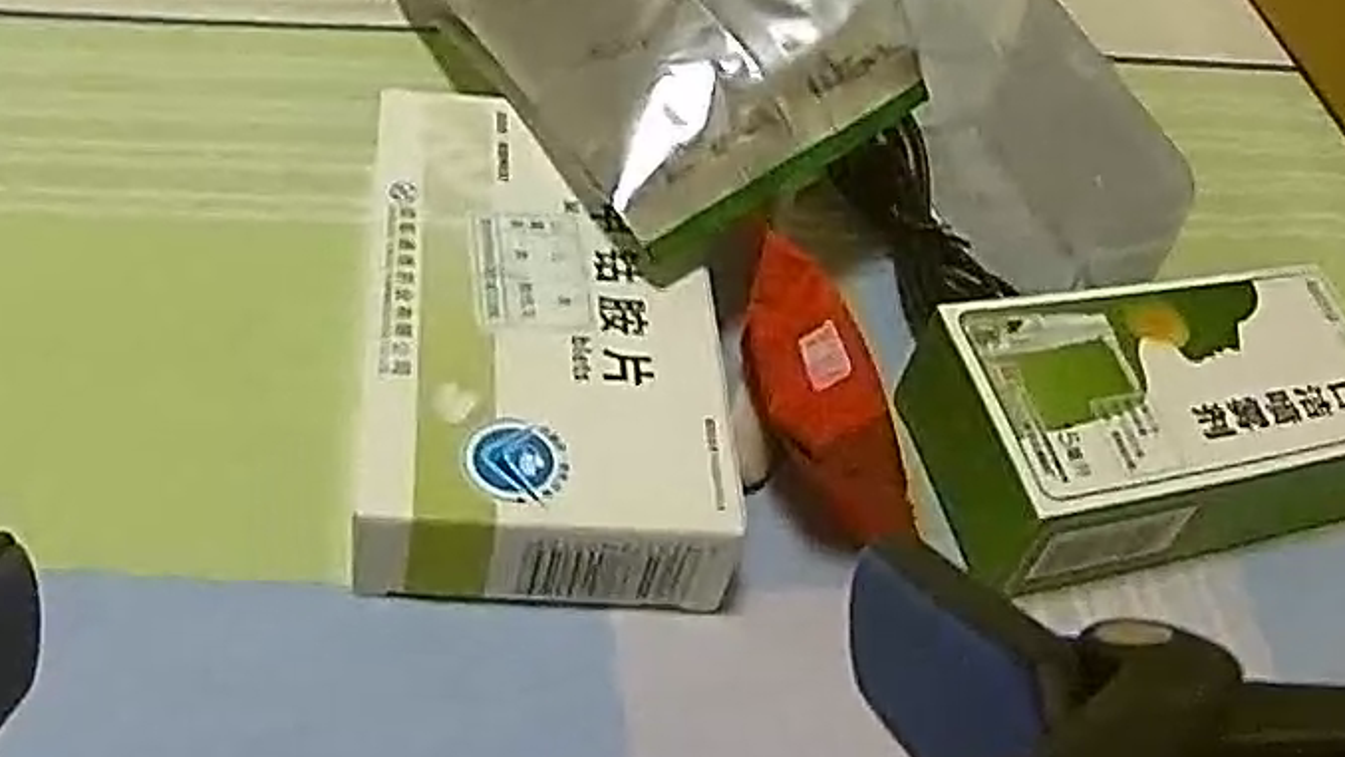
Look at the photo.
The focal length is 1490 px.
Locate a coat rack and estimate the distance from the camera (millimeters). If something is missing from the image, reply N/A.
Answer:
N/A
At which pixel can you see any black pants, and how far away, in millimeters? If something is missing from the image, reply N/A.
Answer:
N/A
